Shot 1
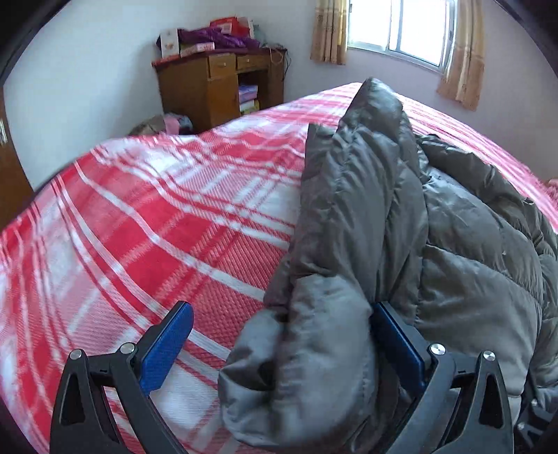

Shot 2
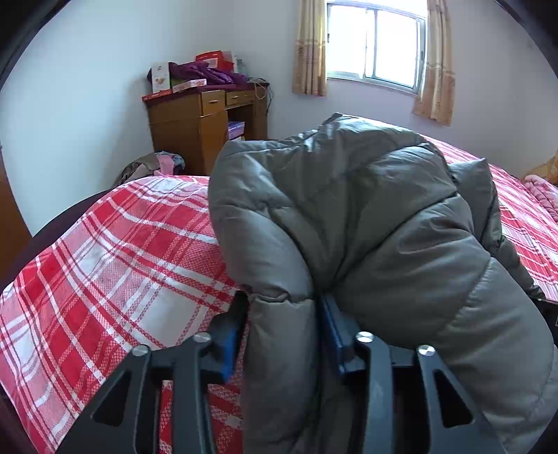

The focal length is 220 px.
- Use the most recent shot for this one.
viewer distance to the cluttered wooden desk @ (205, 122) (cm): 122.8
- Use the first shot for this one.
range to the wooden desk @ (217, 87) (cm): 113.5
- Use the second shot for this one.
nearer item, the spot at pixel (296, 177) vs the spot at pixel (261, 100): spot at pixel (296, 177)
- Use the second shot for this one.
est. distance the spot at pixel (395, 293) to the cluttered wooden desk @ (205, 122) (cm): 151.6
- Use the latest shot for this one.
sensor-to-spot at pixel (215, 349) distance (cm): 6.7
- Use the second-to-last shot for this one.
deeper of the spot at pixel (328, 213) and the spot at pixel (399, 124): spot at pixel (399, 124)
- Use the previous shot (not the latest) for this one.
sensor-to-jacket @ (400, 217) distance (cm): 10.1
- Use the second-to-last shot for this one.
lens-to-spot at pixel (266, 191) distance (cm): 18.5
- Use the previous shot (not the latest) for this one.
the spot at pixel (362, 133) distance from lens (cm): 12.3
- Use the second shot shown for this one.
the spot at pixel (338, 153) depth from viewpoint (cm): 12.2
